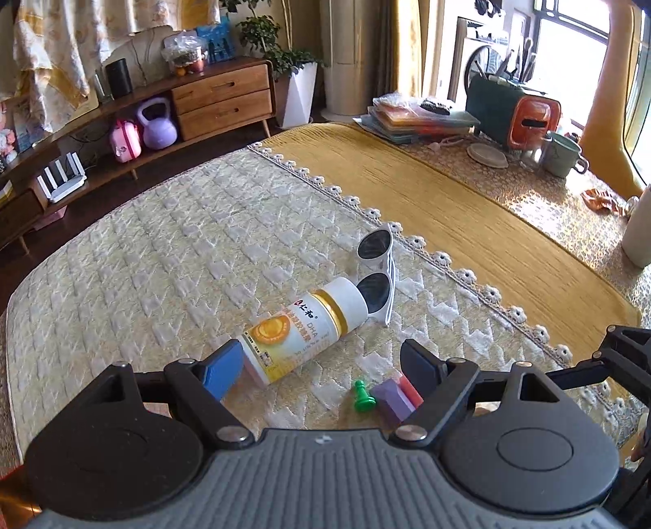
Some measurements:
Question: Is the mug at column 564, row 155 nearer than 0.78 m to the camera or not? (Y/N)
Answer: Y.

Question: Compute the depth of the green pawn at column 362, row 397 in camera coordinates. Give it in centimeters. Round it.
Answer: I'd say 21 cm.

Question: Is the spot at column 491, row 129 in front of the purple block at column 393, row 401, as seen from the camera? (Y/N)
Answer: N.

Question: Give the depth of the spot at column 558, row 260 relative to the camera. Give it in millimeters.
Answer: Approximately 314 mm.

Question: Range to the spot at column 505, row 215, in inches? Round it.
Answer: It's about 15 in away.

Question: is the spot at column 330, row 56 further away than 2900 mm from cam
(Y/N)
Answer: N.

